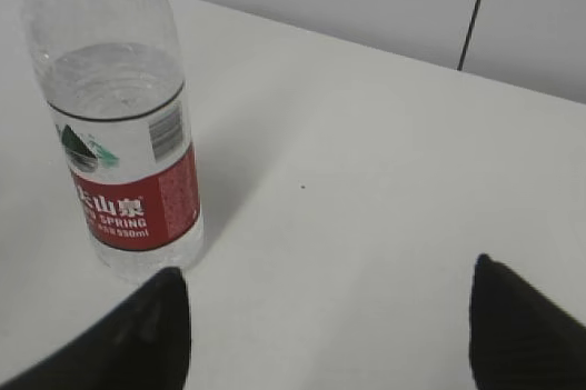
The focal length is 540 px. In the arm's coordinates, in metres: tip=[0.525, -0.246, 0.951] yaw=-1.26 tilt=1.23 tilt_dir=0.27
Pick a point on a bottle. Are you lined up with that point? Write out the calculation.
Bottle: at (122, 137)
Where the gripper would land, going straight down: below the picture
Offset right in the picture ≈ -0.085 m
Offset up in the picture ≈ 0.126 m
Picture right, in the arm's axes = (cos(yaw), sin(yaw)) = (cos(-1.26), sin(-1.26)) = (0.306, -0.952)
Picture up, in the arm's axes = (-sin(yaw), cos(yaw)) = (0.952, 0.306)
Move = offset right · picture right + offset up · picture up = -0.085 · (0.306, -0.952) + 0.126 · (0.952, 0.306) = (0.094, 0.119) m
Target = tip + move = (0.525, -0.246) + (0.094, 0.119) = (0.619, -0.127) m
Length of the move = √(0.094² + 0.119²) = 0.152 m
Lined up (within 0.02 m)? 0.152 ≥ 0.02, so no
